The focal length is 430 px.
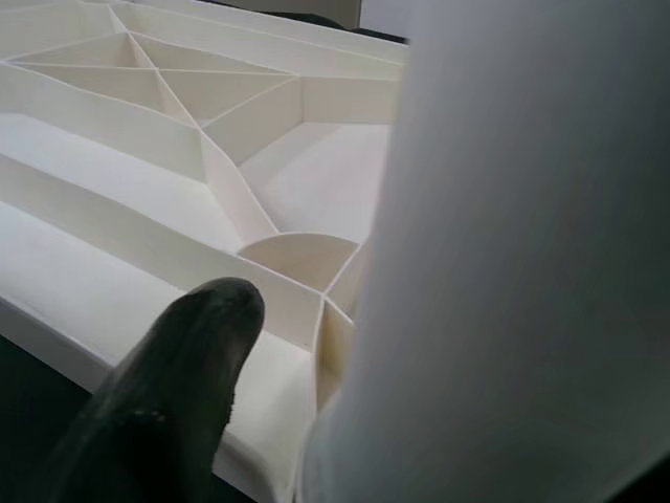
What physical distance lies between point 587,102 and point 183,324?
82 millimetres

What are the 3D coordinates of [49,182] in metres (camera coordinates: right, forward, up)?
(-0.110, 0.164, 0.025)

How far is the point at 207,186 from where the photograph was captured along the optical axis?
0.20 metres

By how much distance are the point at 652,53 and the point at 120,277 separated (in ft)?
0.51

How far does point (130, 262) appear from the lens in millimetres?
159

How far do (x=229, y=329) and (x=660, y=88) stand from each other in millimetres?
85

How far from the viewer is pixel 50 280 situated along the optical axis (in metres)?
0.14

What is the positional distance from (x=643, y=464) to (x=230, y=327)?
0.250 feet

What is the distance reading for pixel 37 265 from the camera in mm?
147

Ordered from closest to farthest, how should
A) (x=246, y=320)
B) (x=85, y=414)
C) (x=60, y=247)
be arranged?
(x=85, y=414), (x=246, y=320), (x=60, y=247)

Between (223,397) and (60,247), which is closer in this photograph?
(223,397)

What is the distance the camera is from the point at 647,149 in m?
0.07

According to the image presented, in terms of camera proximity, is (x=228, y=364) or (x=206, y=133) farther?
(x=206, y=133)

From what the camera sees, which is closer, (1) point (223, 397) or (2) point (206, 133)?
(1) point (223, 397)

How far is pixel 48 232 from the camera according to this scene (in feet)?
0.54

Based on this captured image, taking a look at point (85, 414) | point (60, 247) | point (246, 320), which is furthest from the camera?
point (60, 247)

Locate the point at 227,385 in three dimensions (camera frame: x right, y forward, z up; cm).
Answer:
(-1.9, 7.5, -2.4)

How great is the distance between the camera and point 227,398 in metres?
0.07

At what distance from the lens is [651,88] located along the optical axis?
0.234ft

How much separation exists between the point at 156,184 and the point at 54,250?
56 mm

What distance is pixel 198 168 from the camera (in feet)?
0.65

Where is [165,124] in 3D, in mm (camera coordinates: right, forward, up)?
(-78, 197, 57)
